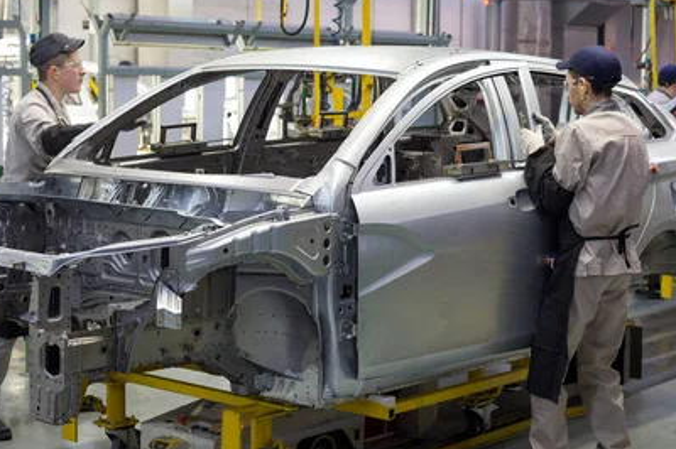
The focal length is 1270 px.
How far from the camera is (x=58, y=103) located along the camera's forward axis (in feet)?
20.3

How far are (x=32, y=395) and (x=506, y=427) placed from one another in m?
2.57

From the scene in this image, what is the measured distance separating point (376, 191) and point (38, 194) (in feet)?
4.95

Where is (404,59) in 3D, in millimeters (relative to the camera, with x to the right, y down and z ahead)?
(285, -704, 5431)

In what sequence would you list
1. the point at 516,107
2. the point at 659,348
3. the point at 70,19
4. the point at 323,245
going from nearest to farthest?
the point at 323,245, the point at 516,107, the point at 659,348, the point at 70,19

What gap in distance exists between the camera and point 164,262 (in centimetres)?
427

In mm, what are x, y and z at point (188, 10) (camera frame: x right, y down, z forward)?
(-2140, -3060, 18266)

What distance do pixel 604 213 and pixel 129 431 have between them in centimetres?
219

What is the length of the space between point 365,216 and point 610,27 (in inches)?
726

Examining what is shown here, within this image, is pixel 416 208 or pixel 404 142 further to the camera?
pixel 404 142

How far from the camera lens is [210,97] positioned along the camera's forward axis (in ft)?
39.1

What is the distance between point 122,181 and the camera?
17.1ft

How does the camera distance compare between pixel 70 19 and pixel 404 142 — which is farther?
pixel 70 19

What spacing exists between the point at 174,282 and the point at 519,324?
1740 mm

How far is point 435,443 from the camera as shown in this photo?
5909 millimetres

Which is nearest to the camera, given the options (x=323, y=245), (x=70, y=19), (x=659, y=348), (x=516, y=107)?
(x=323, y=245)

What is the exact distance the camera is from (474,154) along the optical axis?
5.33m

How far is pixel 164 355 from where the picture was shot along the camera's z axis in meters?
4.68

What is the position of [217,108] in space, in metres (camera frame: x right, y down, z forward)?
(-1.13, -1.09, 11.98)

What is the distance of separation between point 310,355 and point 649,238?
2390mm

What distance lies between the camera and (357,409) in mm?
5024

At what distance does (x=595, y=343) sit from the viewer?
211 inches
